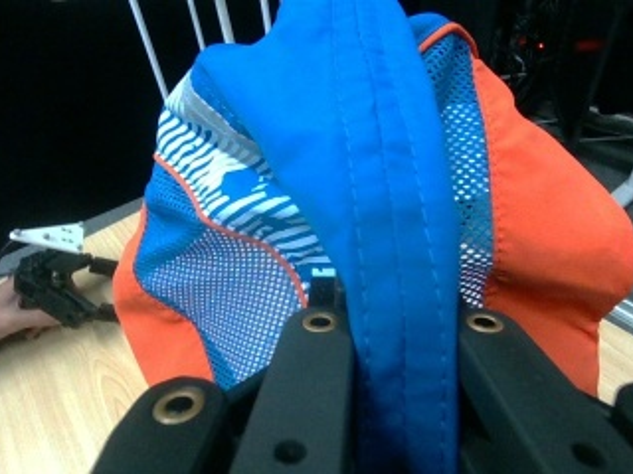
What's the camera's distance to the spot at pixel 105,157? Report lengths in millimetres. 1411 mm
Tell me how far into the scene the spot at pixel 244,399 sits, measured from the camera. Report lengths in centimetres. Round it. 7 cm
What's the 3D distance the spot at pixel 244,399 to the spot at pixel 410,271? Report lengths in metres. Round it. 0.04 m
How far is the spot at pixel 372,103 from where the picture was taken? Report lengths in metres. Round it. 0.08 m
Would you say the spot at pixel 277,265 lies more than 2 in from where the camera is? Yes
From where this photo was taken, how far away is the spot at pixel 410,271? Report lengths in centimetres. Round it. 7 cm
